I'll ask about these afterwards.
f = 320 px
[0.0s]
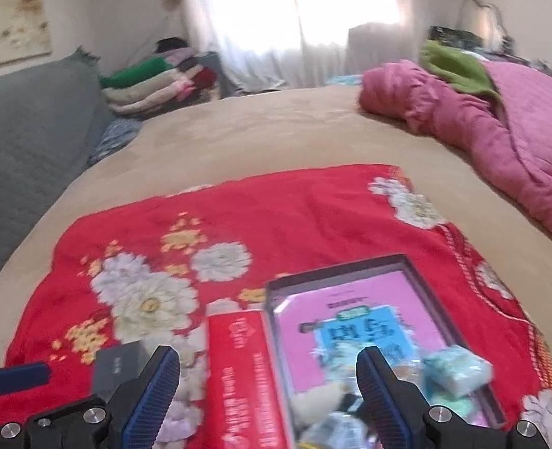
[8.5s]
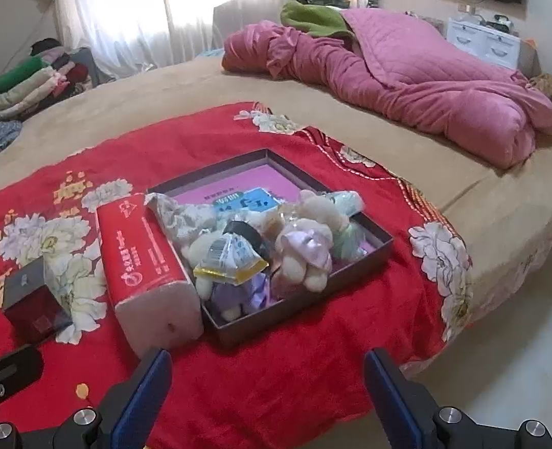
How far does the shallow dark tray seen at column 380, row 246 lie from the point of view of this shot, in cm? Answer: 34 centimeters
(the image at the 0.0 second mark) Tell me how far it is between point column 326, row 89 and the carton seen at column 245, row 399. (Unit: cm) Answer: 174 centimeters
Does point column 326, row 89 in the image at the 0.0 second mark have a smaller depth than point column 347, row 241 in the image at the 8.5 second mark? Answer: no
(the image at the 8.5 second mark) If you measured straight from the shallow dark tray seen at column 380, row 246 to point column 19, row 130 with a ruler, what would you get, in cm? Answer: 177 centimeters
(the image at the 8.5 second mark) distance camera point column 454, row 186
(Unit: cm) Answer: 51 centimeters
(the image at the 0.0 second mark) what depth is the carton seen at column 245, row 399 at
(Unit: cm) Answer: 26 centimeters
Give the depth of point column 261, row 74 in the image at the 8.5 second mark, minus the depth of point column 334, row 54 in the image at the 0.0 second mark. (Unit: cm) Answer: -140 centimeters
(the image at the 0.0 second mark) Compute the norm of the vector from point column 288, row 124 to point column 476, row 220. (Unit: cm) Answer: 82 centimeters
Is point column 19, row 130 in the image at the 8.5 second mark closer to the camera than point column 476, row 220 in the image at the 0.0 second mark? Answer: no
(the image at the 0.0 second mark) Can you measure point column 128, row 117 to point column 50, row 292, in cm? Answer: 154 centimeters
